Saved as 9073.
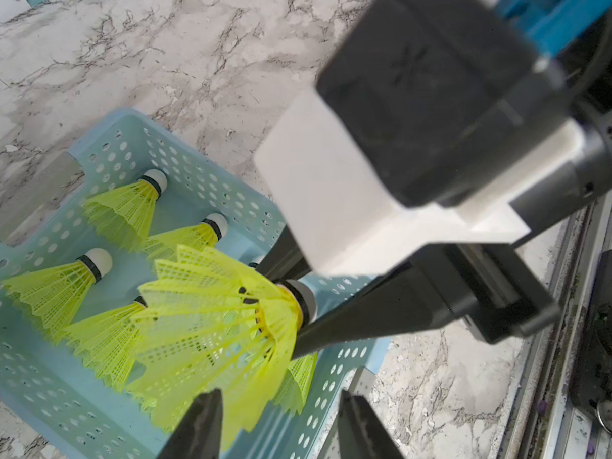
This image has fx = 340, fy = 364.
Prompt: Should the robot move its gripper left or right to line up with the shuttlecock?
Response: left

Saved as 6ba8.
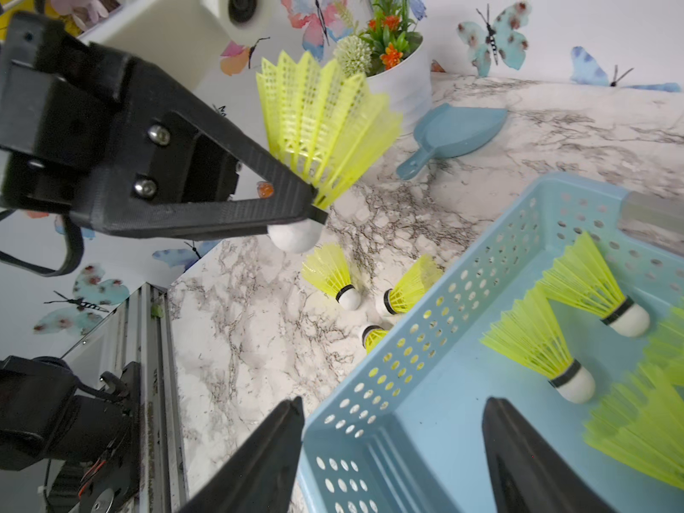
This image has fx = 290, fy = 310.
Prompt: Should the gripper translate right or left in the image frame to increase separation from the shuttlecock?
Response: left

